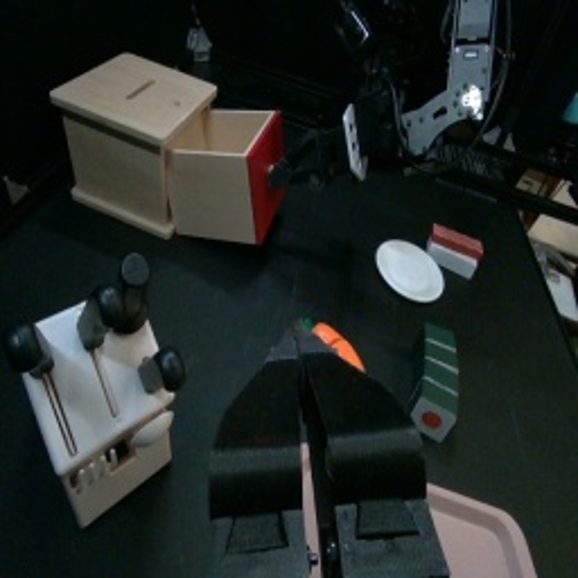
Guess how far the spot at 276,267 is from the lens. (in cm) Tell me briefly.
43.3 centimetres, roughly.
How far apart, point to point, are the spot at 454,432 and the small red-and-white block located at 457,247, in cm? Tell me briefly.
About 21.1 centimetres apart.
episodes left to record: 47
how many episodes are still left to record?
47 episodes
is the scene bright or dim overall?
dim
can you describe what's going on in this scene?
a black gripper reaches over a dark table, with an orange toy that looks like a carrot just past its tips. around it are a white block with black-handled tools, a small white plate, a green striped block and a red and white block. at the back, another robot arm is at the red front of a wooden box's open drawer.
Depth of the spot at 373,369 from the viewer, in cm? Answer in a sentence.
It's 37.2 centimetres away.
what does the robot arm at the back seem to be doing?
opening or closing a drawer
